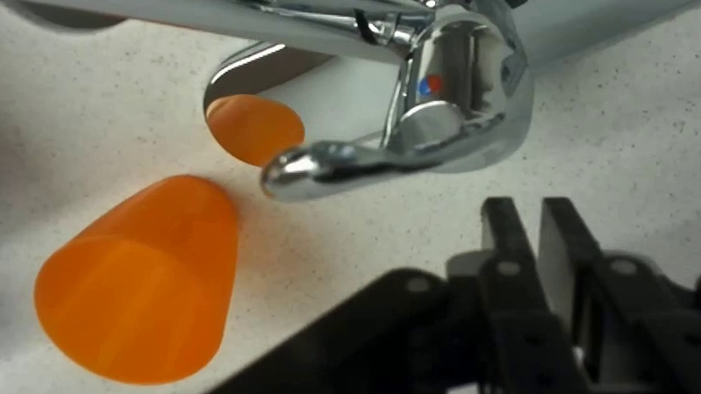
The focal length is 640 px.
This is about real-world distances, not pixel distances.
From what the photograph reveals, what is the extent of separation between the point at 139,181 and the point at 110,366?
0.302 feet

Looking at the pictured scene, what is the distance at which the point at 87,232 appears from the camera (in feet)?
0.907

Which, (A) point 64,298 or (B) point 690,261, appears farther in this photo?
(B) point 690,261

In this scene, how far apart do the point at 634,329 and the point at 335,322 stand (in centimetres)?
5.0

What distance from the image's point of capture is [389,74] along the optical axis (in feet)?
0.969

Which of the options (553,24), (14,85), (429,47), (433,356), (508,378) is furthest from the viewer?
(14,85)

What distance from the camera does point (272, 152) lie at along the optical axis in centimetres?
32.0

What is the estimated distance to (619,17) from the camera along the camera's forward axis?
26.1cm

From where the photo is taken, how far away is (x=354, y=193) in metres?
0.332

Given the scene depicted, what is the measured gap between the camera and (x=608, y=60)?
28.6cm

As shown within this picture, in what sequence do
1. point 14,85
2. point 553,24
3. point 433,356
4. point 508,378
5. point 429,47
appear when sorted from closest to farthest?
point 508,378, point 433,356, point 429,47, point 553,24, point 14,85

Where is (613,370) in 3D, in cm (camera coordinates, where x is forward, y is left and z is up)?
(11.6, -4.8, -3.2)

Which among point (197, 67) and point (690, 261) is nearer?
point (197, 67)

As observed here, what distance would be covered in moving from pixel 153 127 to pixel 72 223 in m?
0.077

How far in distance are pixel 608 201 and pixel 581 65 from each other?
0.246ft

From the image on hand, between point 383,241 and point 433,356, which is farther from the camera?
point 383,241

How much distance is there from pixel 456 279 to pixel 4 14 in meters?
0.268

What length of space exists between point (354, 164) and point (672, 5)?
0.654 feet

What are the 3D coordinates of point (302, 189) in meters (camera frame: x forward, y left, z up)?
(0.135, 0.010, 0.002)

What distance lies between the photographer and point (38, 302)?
281 mm

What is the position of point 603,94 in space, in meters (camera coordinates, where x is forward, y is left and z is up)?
(0.293, -0.120, 0.049)

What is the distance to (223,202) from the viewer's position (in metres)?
0.332

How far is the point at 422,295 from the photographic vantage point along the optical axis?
118 millimetres
